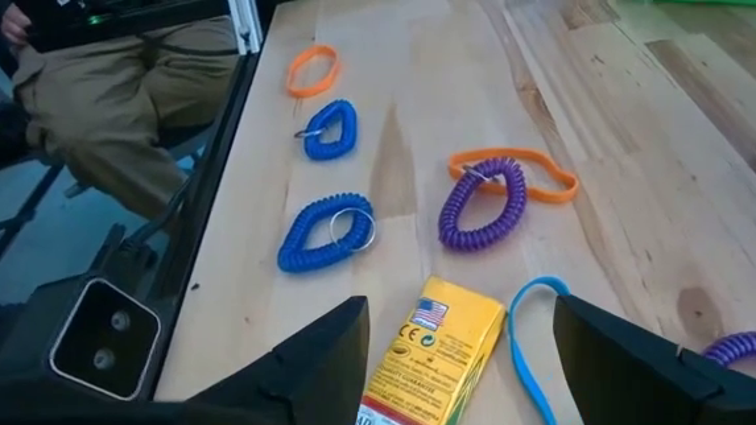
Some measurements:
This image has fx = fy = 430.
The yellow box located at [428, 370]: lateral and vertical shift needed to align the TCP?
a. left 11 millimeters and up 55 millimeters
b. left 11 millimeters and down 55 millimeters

b

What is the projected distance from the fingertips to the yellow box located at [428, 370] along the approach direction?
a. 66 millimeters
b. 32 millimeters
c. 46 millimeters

c

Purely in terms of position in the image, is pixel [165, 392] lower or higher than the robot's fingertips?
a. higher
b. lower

b

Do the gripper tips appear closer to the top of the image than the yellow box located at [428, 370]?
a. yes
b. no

a

